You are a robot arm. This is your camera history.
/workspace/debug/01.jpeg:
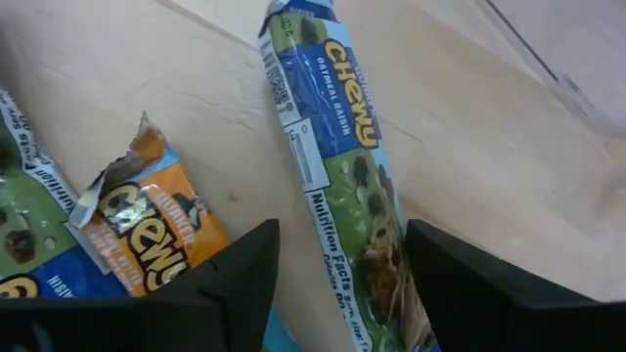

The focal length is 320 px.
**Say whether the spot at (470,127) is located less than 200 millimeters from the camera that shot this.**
yes

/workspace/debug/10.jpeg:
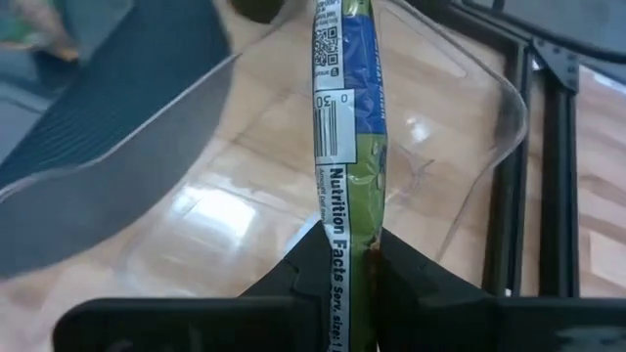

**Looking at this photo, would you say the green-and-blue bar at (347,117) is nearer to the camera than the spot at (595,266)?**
yes

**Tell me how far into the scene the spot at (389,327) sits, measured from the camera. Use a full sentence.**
By my estimate, the spot at (389,327) is 72 millimeters from the camera.

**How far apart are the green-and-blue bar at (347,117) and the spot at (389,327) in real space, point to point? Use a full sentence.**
As the crow flies, the green-and-blue bar at (347,117) to the spot at (389,327) is 52 millimeters.

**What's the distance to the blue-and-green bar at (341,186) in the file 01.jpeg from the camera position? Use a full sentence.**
The distance between the lens and the blue-and-green bar at (341,186) in the file 01.jpeg is 82 millimeters.

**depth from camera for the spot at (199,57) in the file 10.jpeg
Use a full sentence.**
From where the picture was taken, the spot at (199,57) in the file 10.jpeg is about 283 millimeters away.

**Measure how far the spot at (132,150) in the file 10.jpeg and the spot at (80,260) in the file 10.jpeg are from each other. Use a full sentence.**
The Euclidean distance from the spot at (132,150) in the file 10.jpeg to the spot at (80,260) in the file 10.jpeg measures 84 millimeters.

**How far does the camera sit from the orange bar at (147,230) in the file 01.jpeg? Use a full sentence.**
The camera is separated from the orange bar at (147,230) in the file 01.jpeg by 89 millimeters.

